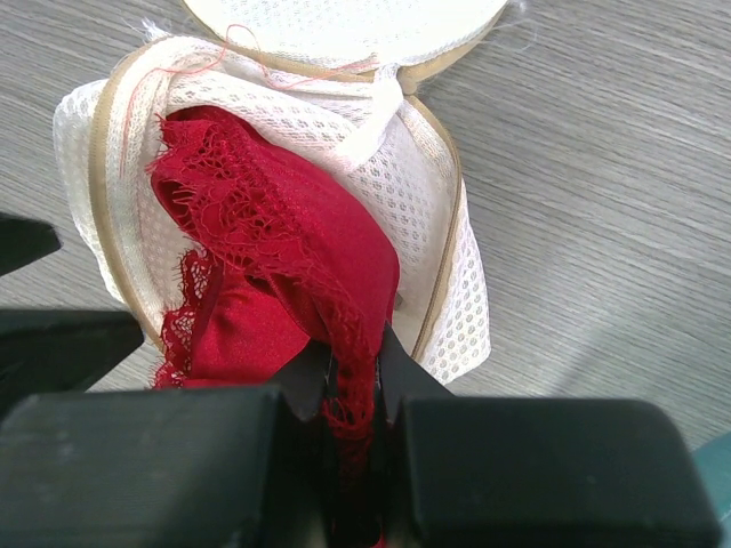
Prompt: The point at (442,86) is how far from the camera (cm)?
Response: 20.9 cm.

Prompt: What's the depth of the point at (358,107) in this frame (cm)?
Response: 16.1 cm.

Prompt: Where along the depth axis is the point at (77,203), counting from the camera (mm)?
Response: 155 mm.

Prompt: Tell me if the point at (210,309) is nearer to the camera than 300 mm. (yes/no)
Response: Yes.

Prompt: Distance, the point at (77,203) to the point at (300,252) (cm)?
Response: 10.4 cm.

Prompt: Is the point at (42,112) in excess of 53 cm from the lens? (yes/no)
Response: No.

